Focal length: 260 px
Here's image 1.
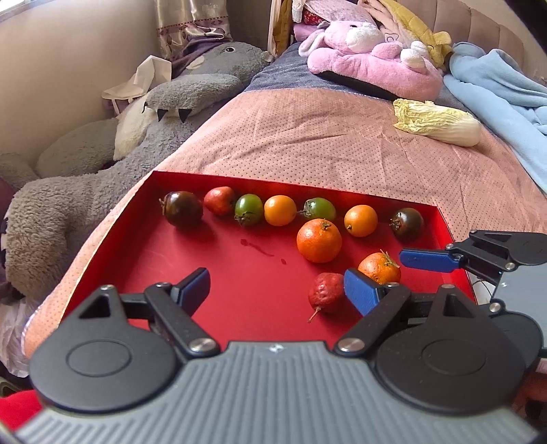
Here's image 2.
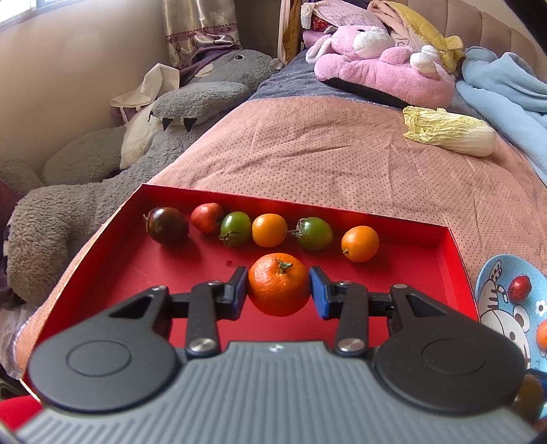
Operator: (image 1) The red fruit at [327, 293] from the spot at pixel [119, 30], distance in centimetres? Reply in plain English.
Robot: distance from the red fruit at [327, 293] to the spot at pixel [119, 30] is roughly 138.9 centimetres
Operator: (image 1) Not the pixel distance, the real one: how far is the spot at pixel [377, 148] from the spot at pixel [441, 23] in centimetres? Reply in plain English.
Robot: The distance separating the spot at pixel [377, 148] and the spot at pixel [441, 23] is roughly 180.0 centimetres.
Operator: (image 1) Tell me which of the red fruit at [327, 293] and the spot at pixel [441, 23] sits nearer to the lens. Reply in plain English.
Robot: Comparing how far the red fruit at [327, 293] and the spot at pixel [441, 23] are from the camera, the nearer is the red fruit at [327, 293].
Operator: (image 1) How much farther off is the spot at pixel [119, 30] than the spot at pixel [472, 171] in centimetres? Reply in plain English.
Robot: Taking the spot at pixel [472, 171] as the reference, the spot at pixel [119, 30] is farther away by 44.6 centimetres.
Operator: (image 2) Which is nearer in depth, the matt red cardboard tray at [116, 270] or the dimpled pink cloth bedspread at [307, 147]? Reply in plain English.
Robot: Of the dimpled pink cloth bedspread at [307, 147] and the matt red cardboard tray at [116, 270], the one nearer the lens is the matt red cardboard tray.
